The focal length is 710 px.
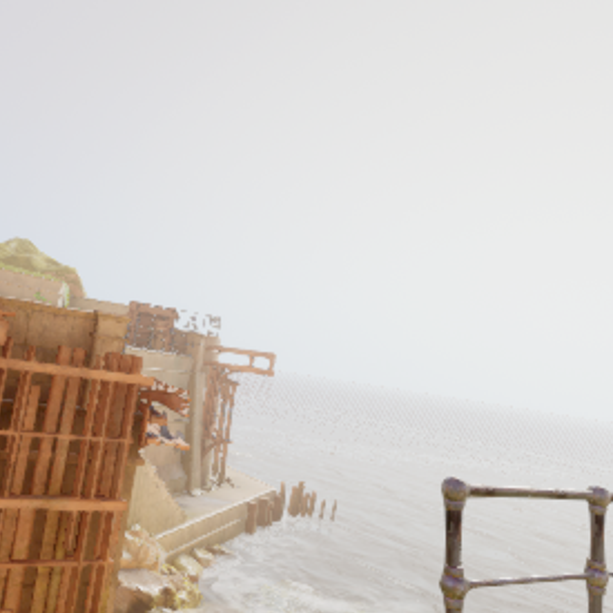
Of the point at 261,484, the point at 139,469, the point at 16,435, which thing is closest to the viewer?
the point at 16,435

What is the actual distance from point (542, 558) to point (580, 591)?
665 cm

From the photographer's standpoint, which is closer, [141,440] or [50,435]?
[50,435]

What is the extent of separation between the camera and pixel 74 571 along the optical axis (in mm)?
10560

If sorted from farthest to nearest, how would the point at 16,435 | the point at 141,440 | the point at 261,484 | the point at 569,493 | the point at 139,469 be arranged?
the point at 261,484, the point at 139,469, the point at 141,440, the point at 16,435, the point at 569,493

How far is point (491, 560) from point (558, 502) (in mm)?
34331

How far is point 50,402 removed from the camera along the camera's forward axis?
33.9ft

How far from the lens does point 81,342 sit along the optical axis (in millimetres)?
10807

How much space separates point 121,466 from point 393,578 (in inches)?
1043

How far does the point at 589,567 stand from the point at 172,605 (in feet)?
68.0

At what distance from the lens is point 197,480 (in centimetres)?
3302

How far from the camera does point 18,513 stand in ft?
33.1

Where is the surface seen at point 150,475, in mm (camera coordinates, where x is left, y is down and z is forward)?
(5249, 5351, 23473)

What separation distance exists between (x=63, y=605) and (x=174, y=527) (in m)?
15.7

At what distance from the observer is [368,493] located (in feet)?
192

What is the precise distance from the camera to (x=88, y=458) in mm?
10756

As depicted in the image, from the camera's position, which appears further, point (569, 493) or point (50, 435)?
point (50, 435)

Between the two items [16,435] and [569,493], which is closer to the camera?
[569,493]

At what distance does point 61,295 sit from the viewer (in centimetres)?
3228

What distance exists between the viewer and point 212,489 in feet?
112

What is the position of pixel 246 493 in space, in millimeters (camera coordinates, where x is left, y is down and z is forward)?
(3186, 8631, 35090)

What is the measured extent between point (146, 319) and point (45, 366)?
22.8 metres

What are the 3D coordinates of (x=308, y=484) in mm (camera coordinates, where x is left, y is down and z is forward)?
(407, 13347, 57804)
